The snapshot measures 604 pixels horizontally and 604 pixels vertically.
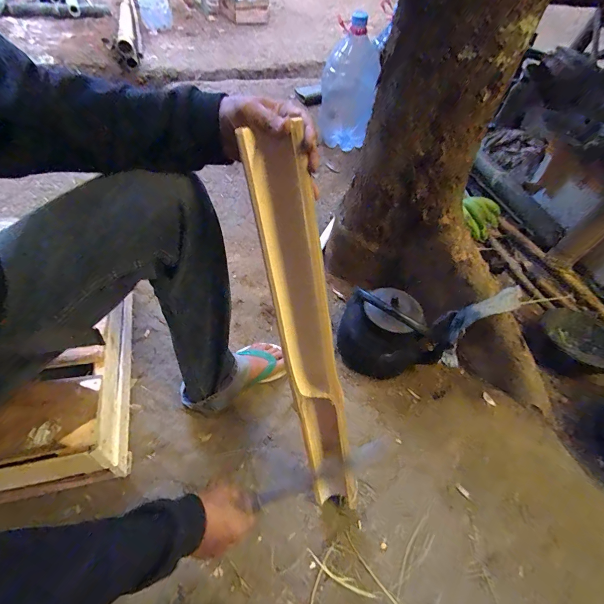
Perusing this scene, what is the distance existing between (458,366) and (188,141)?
2.529 ft

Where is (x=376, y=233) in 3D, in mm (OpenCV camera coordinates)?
(193, -178, 814)

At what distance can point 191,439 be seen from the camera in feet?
2.107

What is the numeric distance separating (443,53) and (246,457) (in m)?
0.824

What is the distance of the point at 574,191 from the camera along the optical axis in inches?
39.96

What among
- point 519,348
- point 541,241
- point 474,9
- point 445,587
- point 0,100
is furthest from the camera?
point 541,241

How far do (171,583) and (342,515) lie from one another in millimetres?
302

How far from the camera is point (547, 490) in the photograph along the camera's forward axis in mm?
634

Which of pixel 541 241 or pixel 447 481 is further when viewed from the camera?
pixel 541 241

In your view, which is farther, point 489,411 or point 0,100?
point 489,411

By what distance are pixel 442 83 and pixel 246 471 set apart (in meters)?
0.808

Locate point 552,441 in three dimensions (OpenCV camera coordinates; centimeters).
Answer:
(55.3, 30.7, 69.4)

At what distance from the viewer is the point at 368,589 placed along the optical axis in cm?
52.1

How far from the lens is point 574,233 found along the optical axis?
98.7 centimetres

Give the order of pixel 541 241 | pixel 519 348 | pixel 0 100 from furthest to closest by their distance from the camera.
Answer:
pixel 541 241 > pixel 519 348 > pixel 0 100

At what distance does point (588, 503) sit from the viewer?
616 mm

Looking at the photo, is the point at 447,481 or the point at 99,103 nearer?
the point at 99,103

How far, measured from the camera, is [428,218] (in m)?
0.704

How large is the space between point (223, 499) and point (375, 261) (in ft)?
2.144

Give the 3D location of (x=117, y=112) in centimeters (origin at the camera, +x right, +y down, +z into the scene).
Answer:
(-20.4, -20.9, 34.8)

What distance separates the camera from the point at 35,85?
0.314 metres

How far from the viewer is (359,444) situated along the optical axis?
0.649 metres

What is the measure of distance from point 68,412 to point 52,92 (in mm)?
415
